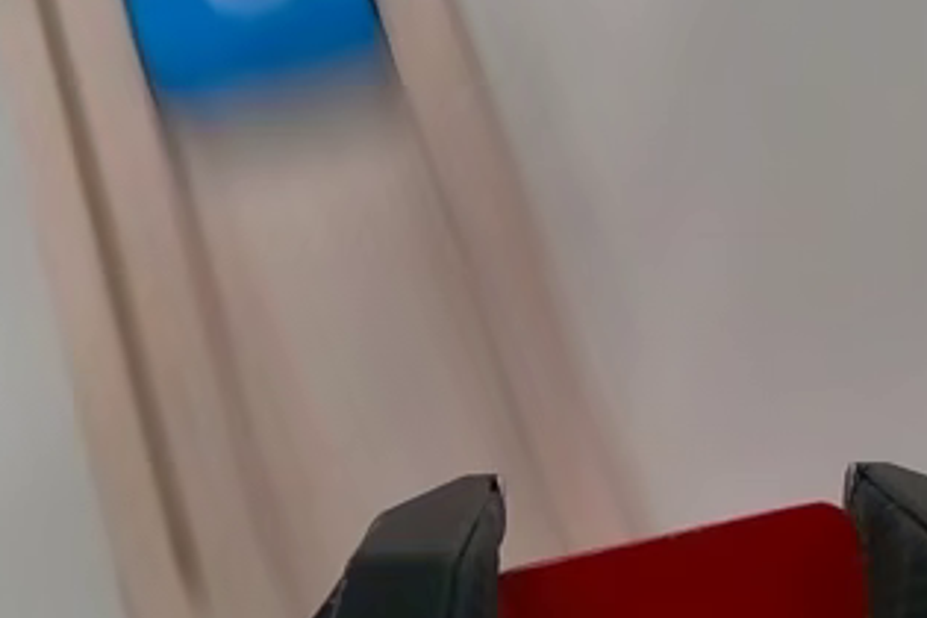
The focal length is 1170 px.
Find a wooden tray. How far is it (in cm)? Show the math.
Pixel: (316, 328)
Edge pixels: (49, 265), (499, 126)
Size in the image = √((499 − 49)² + (265 − 126)²) = 471 px
Physical size ≈ 6.3 cm
Depth = focal length × physical size / size in the image = 1170 × 6.3 / 471 = 15.6 cm
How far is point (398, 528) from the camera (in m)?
0.084
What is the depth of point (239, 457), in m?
0.150
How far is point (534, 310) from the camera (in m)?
0.160
